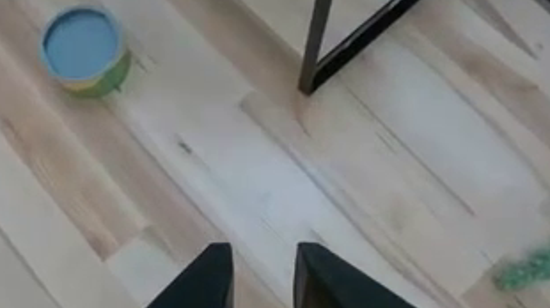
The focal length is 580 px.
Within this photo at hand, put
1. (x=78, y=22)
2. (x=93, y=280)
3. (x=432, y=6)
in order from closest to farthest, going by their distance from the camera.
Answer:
(x=93, y=280) → (x=78, y=22) → (x=432, y=6)

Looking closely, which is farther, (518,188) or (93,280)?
(518,188)

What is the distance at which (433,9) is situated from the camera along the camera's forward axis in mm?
488

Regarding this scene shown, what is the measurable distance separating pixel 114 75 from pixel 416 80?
0.24 meters

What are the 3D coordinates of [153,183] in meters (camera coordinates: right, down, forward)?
(-0.094, 0.023, 0.433)

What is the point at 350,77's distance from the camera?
0.47 metres

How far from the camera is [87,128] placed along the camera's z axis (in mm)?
444

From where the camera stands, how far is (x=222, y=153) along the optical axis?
44.3 centimetres

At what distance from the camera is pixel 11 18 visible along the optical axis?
0.47 meters

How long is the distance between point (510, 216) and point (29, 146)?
14.56 inches

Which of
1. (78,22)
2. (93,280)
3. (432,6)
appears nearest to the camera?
(93,280)

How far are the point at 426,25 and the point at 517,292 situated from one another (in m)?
0.22

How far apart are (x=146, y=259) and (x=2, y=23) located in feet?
0.79

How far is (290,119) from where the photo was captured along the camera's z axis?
1.489 ft

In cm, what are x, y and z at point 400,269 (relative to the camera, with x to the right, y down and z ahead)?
(8.9, 8.4, 42.2)

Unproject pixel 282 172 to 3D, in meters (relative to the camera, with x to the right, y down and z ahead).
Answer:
(0.005, 0.014, 0.440)

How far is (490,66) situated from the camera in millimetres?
474

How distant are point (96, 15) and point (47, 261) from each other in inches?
7.67

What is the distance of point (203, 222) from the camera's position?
0.42 metres

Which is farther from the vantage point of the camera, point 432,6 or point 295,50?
point 432,6

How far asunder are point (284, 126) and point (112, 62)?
141mm

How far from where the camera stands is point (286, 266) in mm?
418

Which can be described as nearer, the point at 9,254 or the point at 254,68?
the point at 9,254
